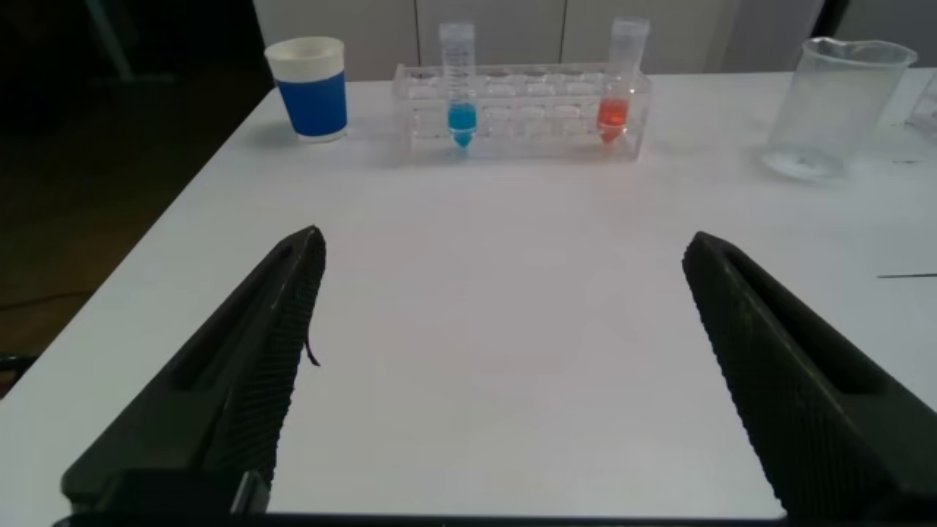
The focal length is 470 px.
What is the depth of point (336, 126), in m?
0.505
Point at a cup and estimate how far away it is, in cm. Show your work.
Location: (324, 107)
Opposite edges: (304, 38), (308, 141)
Span in the image = √((308 - 304)² + (141 - 38)²) = 103 px
Real span ≈ 10.6 cm
Distance = focal length × real span / span in the image = 470 × 10.6 / 103 = 48.4 cm
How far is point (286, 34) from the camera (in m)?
1.131
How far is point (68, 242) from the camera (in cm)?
170.7
